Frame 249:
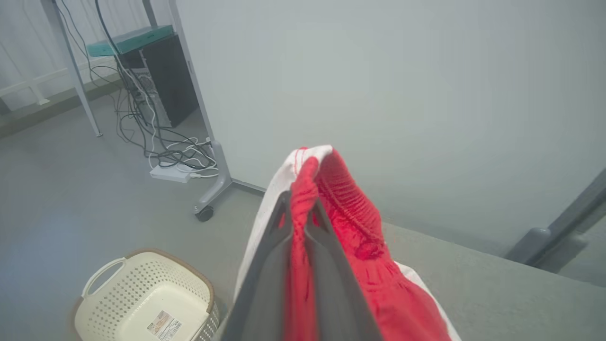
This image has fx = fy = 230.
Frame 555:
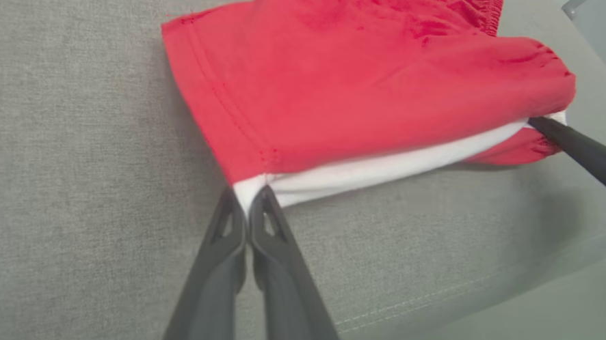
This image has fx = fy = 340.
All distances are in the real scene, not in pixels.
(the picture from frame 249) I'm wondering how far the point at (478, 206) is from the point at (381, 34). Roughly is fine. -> 44 cm
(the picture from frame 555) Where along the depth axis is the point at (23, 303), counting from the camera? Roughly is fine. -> 12 cm
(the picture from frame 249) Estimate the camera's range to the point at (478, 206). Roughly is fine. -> 53 cm
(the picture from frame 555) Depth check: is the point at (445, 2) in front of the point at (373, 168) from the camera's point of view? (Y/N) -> N
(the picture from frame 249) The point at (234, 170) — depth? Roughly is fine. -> 88 cm
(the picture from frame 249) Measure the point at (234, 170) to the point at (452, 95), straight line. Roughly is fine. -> 71 cm
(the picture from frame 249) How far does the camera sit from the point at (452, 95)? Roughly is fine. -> 43 cm
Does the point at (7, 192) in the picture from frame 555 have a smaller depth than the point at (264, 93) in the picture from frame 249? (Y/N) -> Y
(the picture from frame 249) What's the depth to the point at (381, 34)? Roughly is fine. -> 42 cm
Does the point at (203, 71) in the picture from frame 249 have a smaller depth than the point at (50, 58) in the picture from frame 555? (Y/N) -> N
